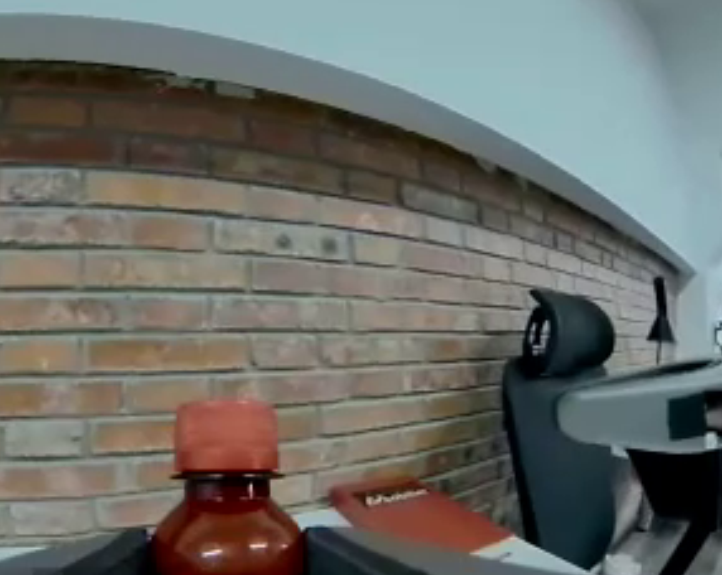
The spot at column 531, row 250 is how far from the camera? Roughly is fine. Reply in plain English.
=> Relative to the camera, the spot at column 531, row 250 sits at a depth of 40in.
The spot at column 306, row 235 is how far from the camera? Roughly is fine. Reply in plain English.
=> Relative to the camera, the spot at column 306, row 235 sits at a depth of 24in.
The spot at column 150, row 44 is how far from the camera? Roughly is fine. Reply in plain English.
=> Relative to the camera, the spot at column 150, row 44 sits at a depth of 15in.
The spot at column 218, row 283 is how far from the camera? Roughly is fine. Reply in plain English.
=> Relative to the camera, the spot at column 218, row 283 sits at a depth of 20in.
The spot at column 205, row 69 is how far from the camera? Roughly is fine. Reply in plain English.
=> Relative to the camera, the spot at column 205, row 69 sits at a depth of 18in.
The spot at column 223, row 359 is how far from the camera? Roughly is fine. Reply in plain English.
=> Relative to the camera, the spot at column 223, row 359 sits at a depth of 20in.
